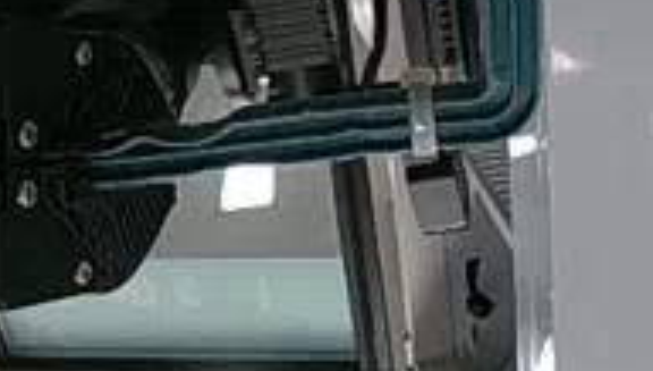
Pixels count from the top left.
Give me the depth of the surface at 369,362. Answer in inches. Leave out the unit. 42.1
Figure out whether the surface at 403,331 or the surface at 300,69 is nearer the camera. surface at 300,69
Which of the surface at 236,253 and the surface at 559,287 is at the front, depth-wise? surface at 559,287
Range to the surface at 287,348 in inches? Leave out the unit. 44.3
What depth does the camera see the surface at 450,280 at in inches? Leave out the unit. 39.9
